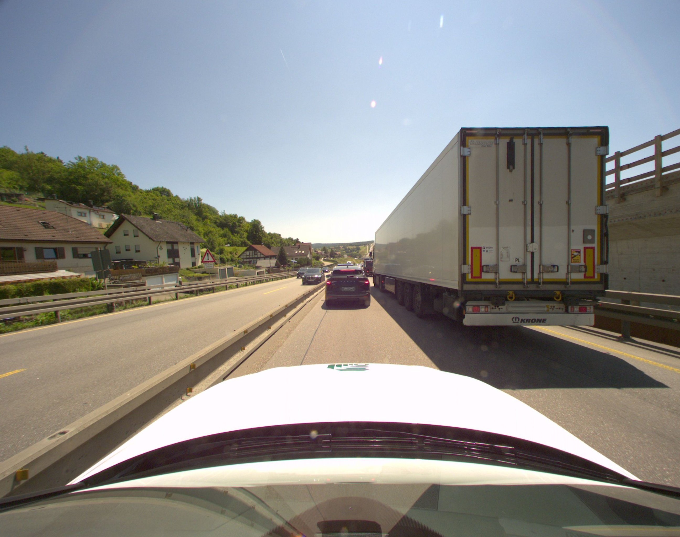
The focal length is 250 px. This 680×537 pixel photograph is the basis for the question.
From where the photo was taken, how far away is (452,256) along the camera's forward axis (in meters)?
4.96

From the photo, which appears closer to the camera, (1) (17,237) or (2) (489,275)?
(2) (489,275)

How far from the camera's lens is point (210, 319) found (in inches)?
321

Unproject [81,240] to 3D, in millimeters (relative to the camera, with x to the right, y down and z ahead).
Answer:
(-29910, -2967, 28919)

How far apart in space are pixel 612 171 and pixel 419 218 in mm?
3723

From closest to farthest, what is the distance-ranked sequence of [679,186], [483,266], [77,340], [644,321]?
[483,266] → [644,321] → [77,340] → [679,186]

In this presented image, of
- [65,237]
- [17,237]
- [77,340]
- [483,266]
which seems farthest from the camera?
[65,237]

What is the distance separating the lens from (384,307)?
956 centimetres

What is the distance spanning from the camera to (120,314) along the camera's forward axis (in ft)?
31.9

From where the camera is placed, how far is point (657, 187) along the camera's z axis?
24.3 feet

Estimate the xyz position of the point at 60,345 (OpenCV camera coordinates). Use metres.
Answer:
(-6.32, 1.72, 5.65)

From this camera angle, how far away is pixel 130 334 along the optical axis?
644 cm

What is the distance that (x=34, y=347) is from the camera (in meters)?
5.54

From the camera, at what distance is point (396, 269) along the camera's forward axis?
10.5 metres

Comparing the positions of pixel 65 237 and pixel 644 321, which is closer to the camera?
pixel 644 321

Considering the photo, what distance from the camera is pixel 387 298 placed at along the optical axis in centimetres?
1236

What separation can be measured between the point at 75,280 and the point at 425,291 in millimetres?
33974

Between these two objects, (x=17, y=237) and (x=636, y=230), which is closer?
(x=636, y=230)

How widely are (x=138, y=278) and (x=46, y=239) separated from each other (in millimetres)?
9799

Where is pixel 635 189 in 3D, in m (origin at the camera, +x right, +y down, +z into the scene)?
(9.32, -2.44, 8.17)

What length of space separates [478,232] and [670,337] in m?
5.03

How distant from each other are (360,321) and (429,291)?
2.03m

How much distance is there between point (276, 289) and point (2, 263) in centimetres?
3058
